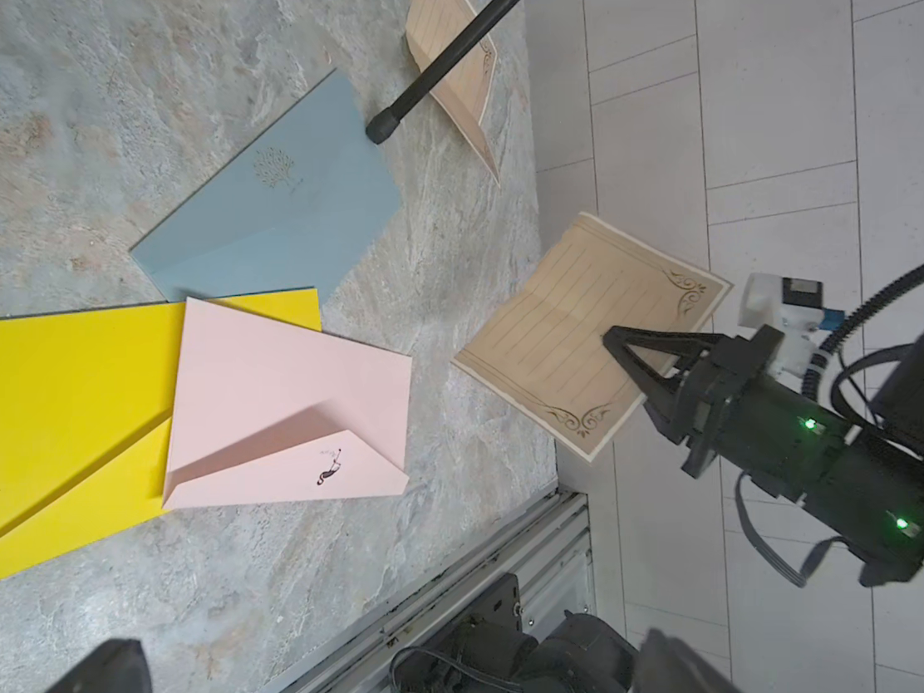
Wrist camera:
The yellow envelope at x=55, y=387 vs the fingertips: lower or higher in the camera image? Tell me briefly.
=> The yellow envelope at x=55, y=387 is higher in the camera image.
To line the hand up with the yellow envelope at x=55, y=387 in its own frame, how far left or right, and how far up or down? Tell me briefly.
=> It's 6.5 inches left and 2.1 inches down.
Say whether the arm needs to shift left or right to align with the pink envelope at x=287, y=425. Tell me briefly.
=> Left, no doubt.
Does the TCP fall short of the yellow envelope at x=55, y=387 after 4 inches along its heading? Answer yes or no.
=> yes
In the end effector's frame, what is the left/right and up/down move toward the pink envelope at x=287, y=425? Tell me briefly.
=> It's 2.8 inches left and 5.0 inches down.
